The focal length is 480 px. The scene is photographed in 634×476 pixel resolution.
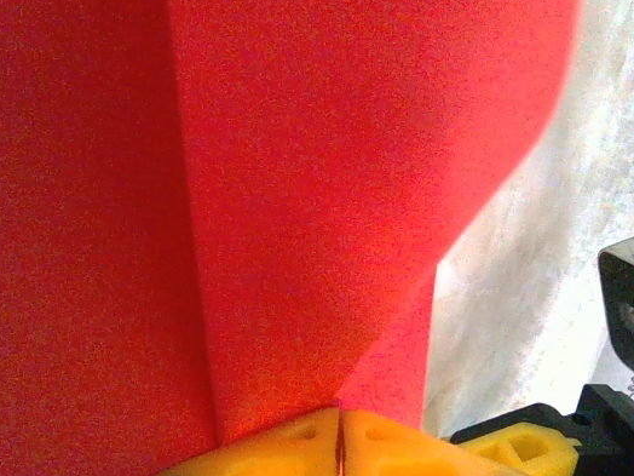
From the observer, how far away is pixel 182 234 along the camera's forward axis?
0.185ft

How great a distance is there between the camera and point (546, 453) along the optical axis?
0.141m

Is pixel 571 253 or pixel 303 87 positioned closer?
pixel 303 87

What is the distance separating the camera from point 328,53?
0.212 feet

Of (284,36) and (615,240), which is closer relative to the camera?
(284,36)

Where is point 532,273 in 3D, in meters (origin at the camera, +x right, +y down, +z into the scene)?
(0.085, 0.014, 0.183)

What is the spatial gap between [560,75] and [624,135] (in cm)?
13.4

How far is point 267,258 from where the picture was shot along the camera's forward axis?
6.7cm

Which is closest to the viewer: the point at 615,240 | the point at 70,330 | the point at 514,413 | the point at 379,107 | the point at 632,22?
the point at 70,330

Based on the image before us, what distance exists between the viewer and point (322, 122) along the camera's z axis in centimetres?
6.7

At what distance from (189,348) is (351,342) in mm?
36

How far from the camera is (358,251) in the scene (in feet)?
0.270

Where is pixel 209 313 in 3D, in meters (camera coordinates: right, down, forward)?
(-0.014, 0.010, 0.062)

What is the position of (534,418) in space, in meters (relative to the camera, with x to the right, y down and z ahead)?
(0.073, 0.060, 0.153)

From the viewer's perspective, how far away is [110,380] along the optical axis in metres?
0.055

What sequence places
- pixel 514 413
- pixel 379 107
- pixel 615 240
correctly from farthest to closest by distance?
pixel 615 240
pixel 514 413
pixel 379 107

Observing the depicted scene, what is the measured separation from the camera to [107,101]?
4.7 centimetres

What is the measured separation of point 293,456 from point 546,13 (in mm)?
114

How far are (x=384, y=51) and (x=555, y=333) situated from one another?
0.245 meters

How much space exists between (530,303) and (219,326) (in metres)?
0.169

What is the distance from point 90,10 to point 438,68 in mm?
59

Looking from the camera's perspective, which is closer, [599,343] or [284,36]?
[284,36]

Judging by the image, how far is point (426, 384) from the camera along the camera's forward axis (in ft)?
0.438
